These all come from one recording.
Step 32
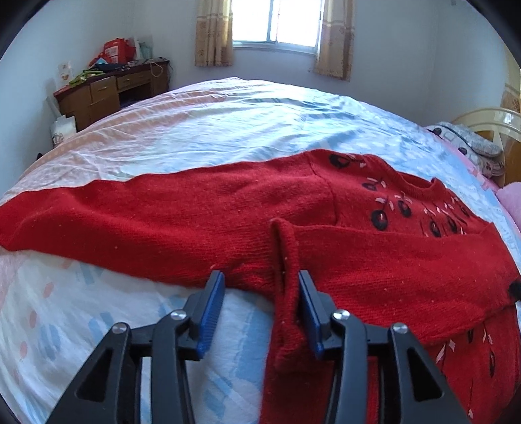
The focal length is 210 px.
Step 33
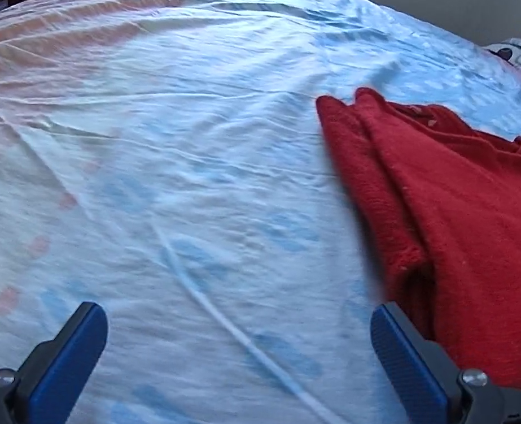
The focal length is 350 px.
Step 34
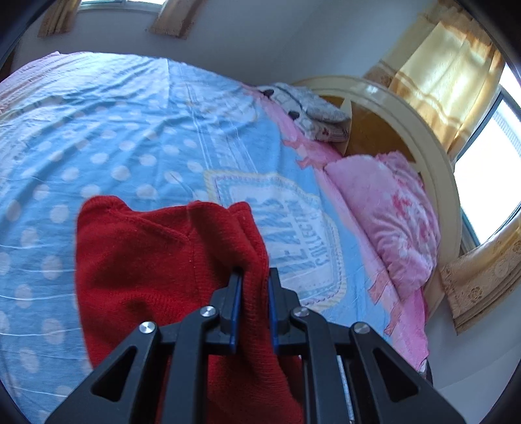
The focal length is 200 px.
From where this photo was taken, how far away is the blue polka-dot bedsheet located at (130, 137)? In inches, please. 11.5
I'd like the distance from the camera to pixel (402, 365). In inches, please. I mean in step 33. 3.4
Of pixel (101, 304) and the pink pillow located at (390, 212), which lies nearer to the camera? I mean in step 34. pixel (101, 304)
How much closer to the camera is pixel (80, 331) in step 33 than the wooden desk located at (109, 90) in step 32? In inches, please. 38.3
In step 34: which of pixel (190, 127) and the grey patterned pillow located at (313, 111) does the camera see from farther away grey patterned pillow located at (313, 111)
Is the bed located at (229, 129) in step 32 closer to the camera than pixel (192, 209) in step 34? no
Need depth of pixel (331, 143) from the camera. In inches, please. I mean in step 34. 41.6
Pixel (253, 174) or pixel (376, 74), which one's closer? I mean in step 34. pixel (253, 174)
